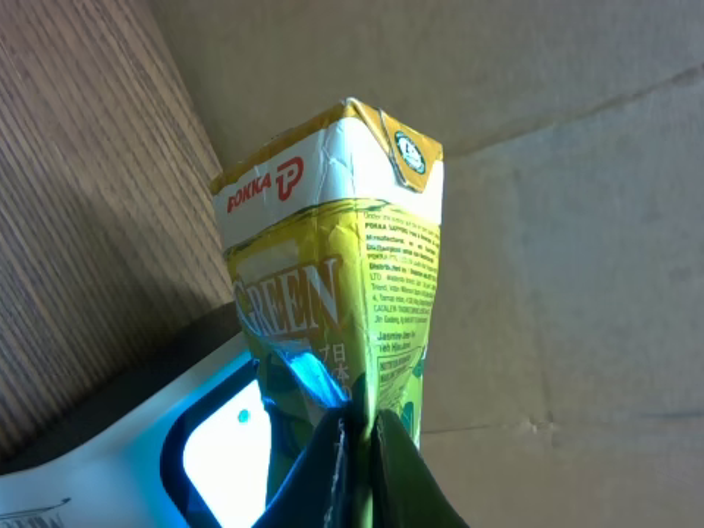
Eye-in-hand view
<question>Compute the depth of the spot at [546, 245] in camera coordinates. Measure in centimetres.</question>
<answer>The camera is 21.0 centimetres from the spot at [546, 245].</answer>
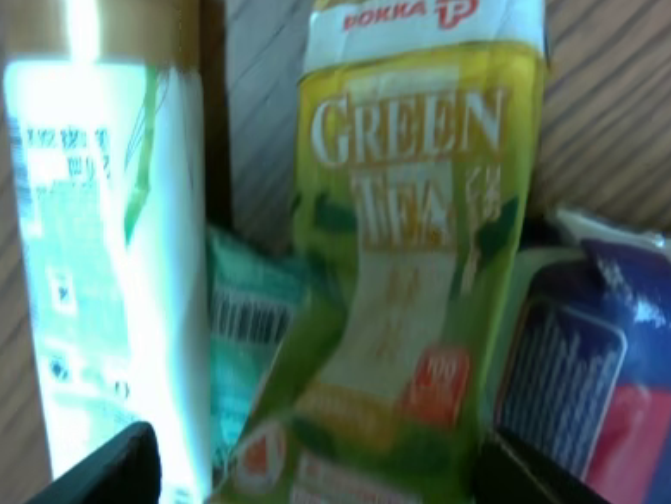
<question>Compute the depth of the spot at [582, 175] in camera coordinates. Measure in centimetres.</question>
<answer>The camera is 17.7 centimetres from the spot at [582, 175].</answer>
